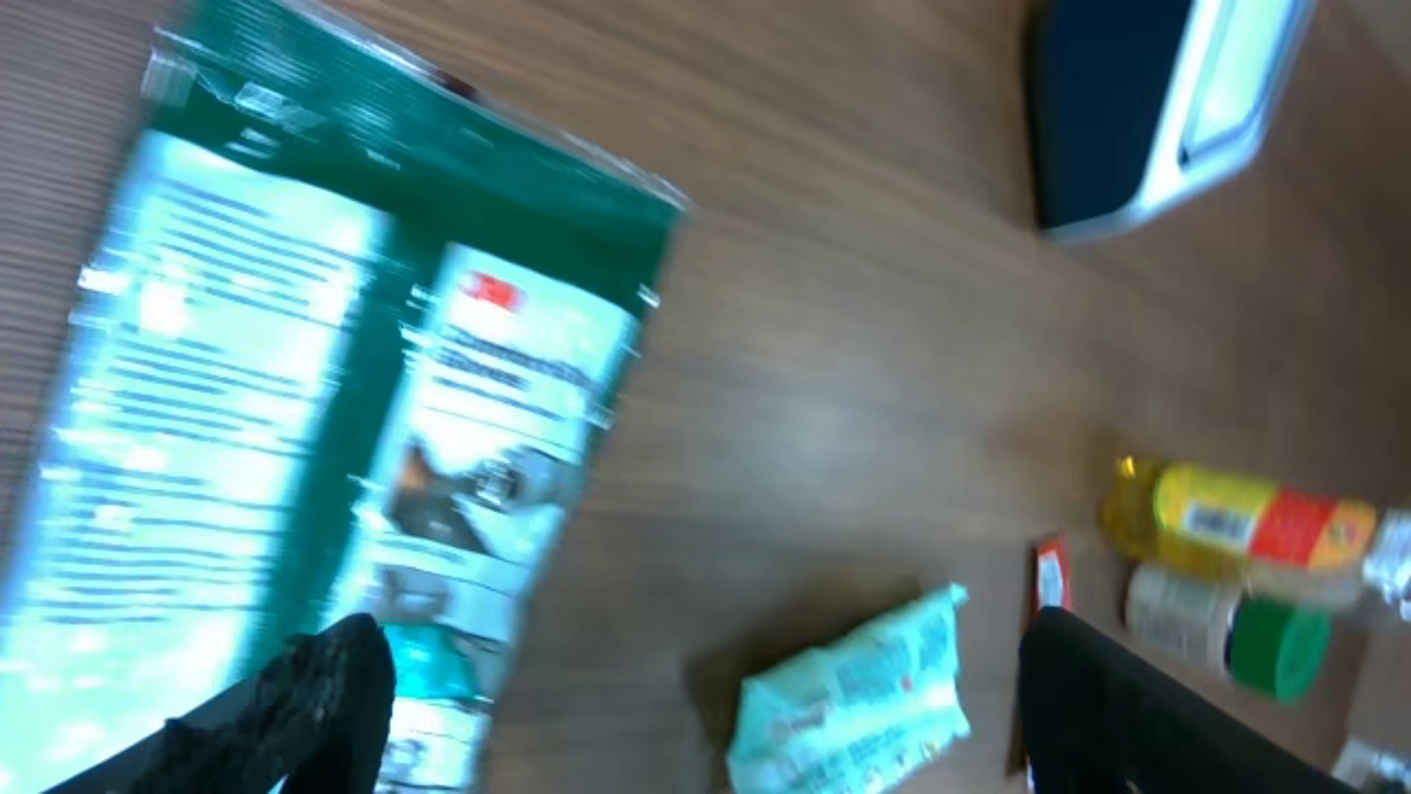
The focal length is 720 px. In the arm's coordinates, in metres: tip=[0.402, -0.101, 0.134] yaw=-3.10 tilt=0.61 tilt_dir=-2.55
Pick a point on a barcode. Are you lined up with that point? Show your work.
Barcode: at (1226, 528)
Spot straight below the gripper: (470, 449)
Error right in the image ≈ 0.372 m
Error up in the image ≈ -0.075 m
Image right, in the arm's axes = (cos(yaw), sin(yaw)) = (cos(-3.10), sin(-3.10)) = (-0.999, -0.042)
Image up, in the arm's axes = (-sin(yaw), cos(yaw)) = (0.042, -0.999)
Move = error right * image right + error up * image up = 0.372 * (-0.999, -0.042) + (-0.075) * (0.042, -0.999) = (-0.375, 0.059) m
Goal = tip + move = (0.402, -0.101) + (-0.375, 0.059) = (0.027, -0.042) m
Distance to move = sqrt((-0.375)^2 + 0.059^2) = 0.380 m
Lined up (within 0.02 m)? 0.380 >= 0.02, so no
